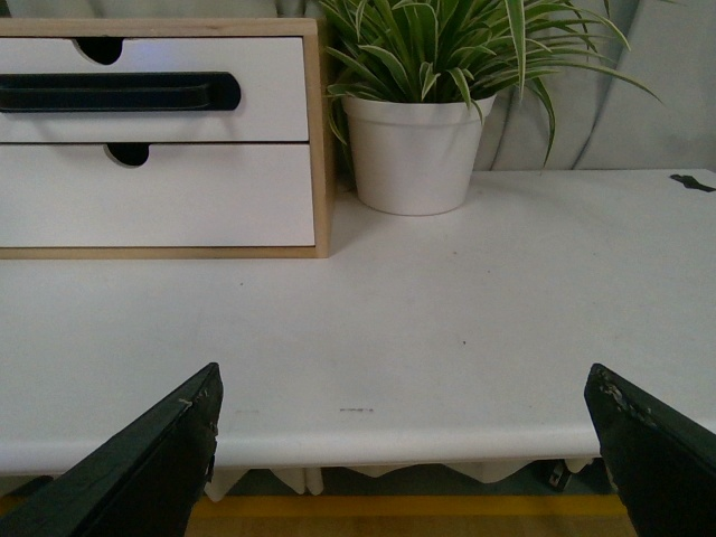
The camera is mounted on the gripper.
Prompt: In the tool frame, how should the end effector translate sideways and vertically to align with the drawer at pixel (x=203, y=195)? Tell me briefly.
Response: The gripper should go 15.2 centimetres left and 7.2 centimetres down.

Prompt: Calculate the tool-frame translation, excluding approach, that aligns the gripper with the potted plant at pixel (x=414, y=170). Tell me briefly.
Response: You'd move 5.3 centimetres right and 8.0 centimetres down.

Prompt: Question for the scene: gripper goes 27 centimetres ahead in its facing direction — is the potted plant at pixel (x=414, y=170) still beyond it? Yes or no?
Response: Yes

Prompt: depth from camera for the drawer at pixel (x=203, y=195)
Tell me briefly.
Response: 40.9 centimetres.

